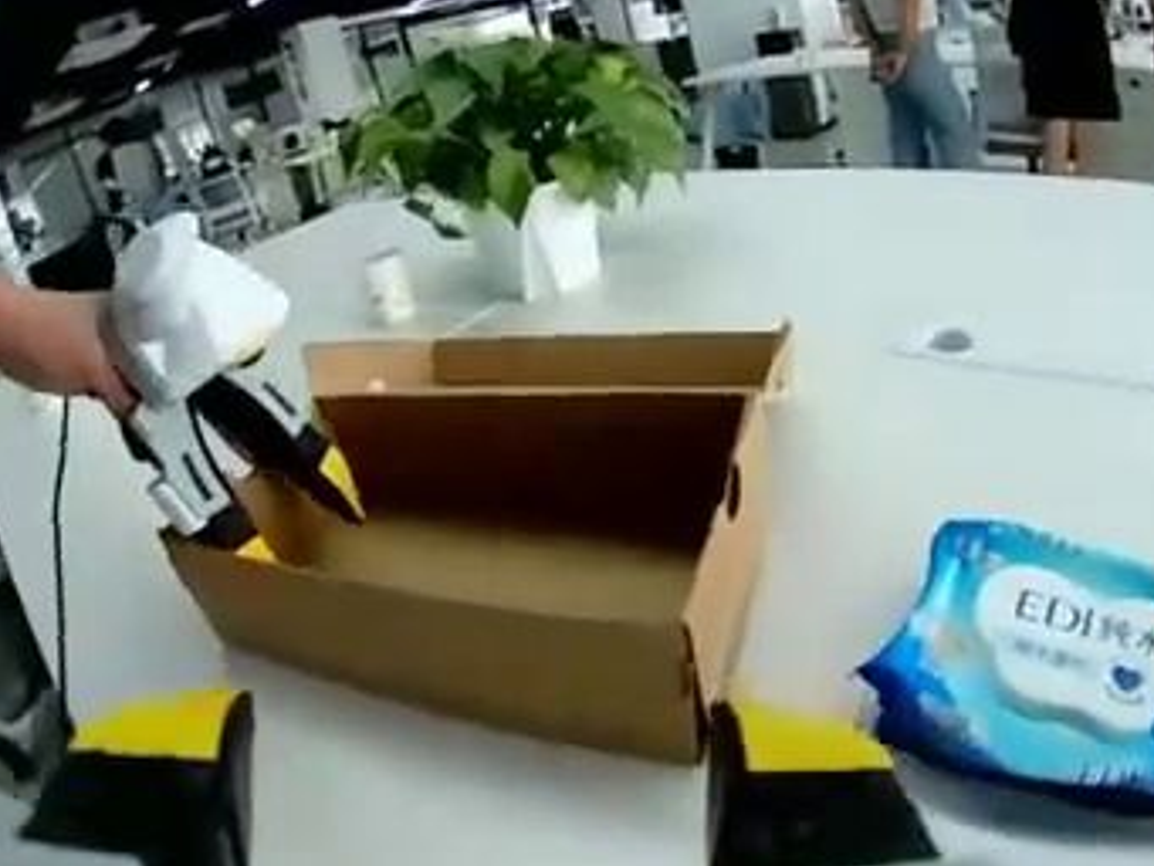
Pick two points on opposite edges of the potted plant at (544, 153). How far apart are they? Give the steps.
Real span ≈ 24.2 cm
Opposite edges: (425, 61), (610, 204)
Apparent span = sqrt((610 - 425)^2 + (204 - 61)^2) = 234 px
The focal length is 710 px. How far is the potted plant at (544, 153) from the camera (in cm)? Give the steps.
Depth = focal length * real span / apparent span = 710 * 24.2 / 234 = 73.4 cm
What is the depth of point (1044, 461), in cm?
32.6
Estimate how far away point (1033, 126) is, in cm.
207.7
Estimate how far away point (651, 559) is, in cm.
36.9
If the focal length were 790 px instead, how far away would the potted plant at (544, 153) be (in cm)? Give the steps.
Depth = focal length * real span / apparent span = 790 * 24.2 / 234 = 81.7 cm
